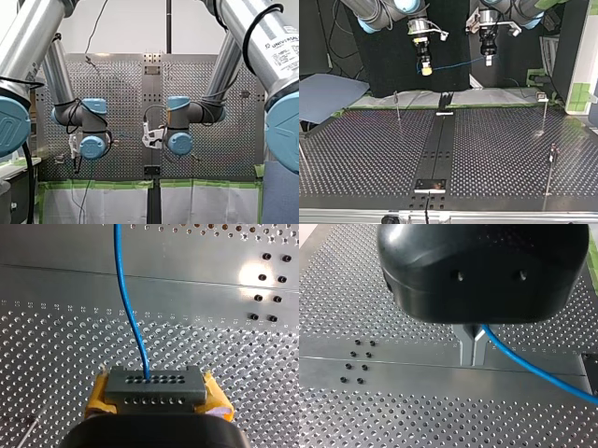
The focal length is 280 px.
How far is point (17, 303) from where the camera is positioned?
0.435 m

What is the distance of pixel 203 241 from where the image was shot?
16.15 inches

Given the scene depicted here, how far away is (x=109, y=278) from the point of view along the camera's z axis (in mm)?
424

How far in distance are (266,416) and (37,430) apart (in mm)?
407

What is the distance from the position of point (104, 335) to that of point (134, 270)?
0.113 metres

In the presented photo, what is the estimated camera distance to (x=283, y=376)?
1.546 ft

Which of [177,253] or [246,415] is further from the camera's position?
[246,415]

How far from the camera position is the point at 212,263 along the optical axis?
41.9 cm

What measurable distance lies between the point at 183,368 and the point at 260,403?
0.152 metres

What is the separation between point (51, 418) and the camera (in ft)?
1.612

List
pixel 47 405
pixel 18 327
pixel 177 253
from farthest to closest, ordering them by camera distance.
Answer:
pixel 47 405
pixel 18 327
pixel 177 253

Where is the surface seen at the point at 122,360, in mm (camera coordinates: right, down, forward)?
(-44, 41, 461)

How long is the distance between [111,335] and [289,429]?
35.7 centimetres

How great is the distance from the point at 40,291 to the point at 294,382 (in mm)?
438

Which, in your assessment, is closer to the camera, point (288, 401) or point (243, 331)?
point (243, 331)

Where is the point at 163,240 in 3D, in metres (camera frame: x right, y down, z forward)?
(0.021, -0.138, 0.410)

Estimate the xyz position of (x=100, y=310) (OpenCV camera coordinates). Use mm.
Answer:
(-76, -40, 438)

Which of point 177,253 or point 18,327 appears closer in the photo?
point 177,253

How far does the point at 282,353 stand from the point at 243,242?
0.621ft

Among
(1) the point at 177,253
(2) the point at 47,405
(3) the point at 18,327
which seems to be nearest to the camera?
(1) the point at 177,253

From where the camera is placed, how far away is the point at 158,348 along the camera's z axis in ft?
1.494

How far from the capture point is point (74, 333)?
1.469ft

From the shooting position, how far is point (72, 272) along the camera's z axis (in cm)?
42.3
